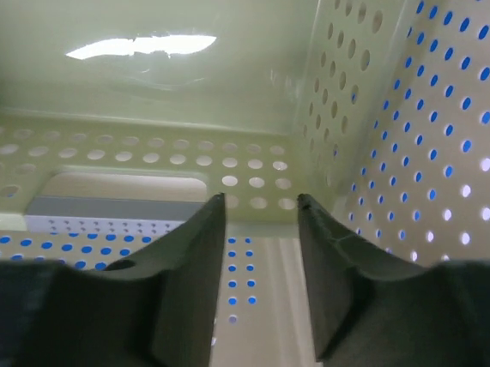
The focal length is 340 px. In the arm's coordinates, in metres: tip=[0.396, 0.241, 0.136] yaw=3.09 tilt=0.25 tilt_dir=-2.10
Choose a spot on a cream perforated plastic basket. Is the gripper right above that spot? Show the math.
Cream perforated plastic basket: pixel (158, 34)
Going straight down, the gripper lands at: (244, 88)
Error right in the image ≈ -0.053 m
Error up in the image ≈ 0.038 m
Image right, in the arm's axes = (cos(yaw), sin(yaw)) = (cos(3.09), sin(3.09)) = (-0.999, 0.052)
Image up, in the arm's axes = (-sin(yaw), cos(yaw)) = (-0.052, -0.999)
Move = error right × image right + error up × image up = -0.053 × (-0.999, 0.052) + 0.038 × (-0.052, -0.999) = (0.051, -0.041) m
Target = tip + move = (0.396, 0.241) + (0.051, -0.041) = (0.447, 0.200) m
Distance to move = √(0.051² + (-0.041)²) = 0.065 m
Lined up (within 0.02 m)? 0.065 ≥ 0.02, so no
